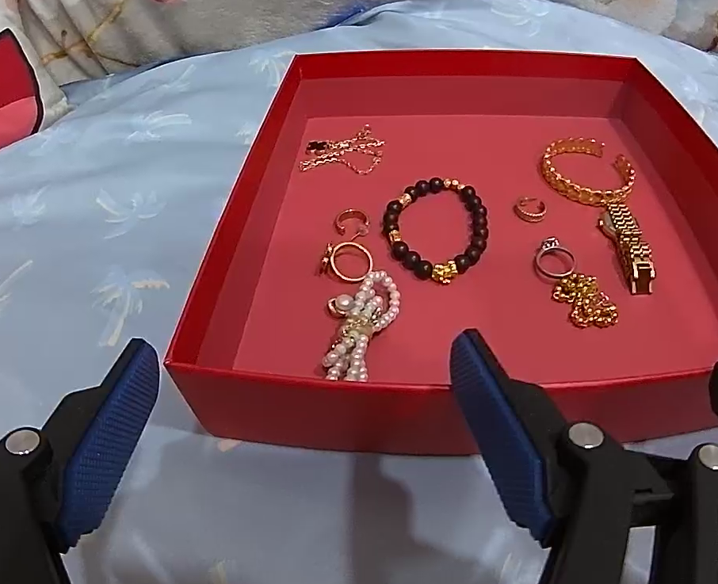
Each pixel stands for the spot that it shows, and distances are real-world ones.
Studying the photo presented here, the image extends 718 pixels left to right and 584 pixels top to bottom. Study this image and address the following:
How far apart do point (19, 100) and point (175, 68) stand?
0.496 feet

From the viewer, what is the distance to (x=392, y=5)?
36.1 centimetres

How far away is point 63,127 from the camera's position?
12.13 inches

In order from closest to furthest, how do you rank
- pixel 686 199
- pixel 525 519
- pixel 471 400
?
1. pixel 525 519
2. pixel 471 400
3. pixel 686 199

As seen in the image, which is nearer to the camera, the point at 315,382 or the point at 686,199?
the point at 315,382

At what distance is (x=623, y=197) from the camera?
242 millimetres

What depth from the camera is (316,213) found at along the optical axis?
0.827 feet

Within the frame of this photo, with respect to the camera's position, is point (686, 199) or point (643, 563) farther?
point (686, 199)

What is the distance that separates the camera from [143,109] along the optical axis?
32.5cm

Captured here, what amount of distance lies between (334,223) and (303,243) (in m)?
0.021

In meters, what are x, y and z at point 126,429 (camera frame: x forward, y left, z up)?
(0.090, 0.046, -0.030)

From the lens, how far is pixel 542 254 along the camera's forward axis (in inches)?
8.64

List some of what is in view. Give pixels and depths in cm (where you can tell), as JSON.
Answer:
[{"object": "shallow red tray", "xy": [364, 413], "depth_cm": 13.8}, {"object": "gold watch", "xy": [630, 242], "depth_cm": 21.2}, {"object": "thin chain", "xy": [345, 155]}, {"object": "dark bead bracelet", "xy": [433, 229]}, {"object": "gold cuff bracelet", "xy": [586, 175]}]

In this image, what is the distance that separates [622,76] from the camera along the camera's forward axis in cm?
27.8

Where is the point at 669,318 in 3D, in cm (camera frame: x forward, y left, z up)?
(19.2, -14.3, -1.8)

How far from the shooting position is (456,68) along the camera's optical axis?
0.289m

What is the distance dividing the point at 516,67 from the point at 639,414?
237 millimetres

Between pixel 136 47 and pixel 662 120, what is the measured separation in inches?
18.41
